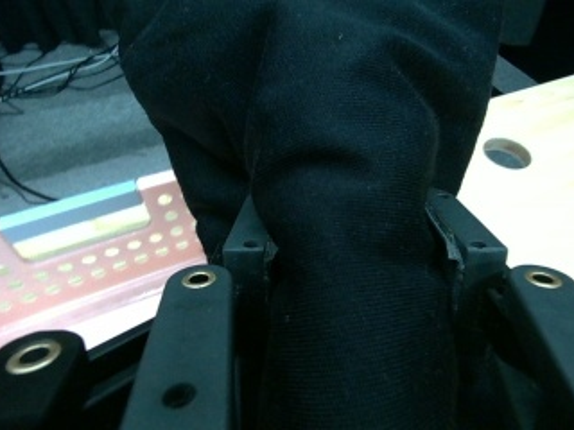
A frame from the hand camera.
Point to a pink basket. [52, 260]
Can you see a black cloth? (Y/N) Y
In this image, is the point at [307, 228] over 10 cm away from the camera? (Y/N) N
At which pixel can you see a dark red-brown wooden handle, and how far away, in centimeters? I don't see any dark red-brown wooden handle in this image.
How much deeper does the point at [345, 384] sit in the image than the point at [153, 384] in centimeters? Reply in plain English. The extra depth of the point at [345, 384] over the point at [153, 384] is 2.1 cm.
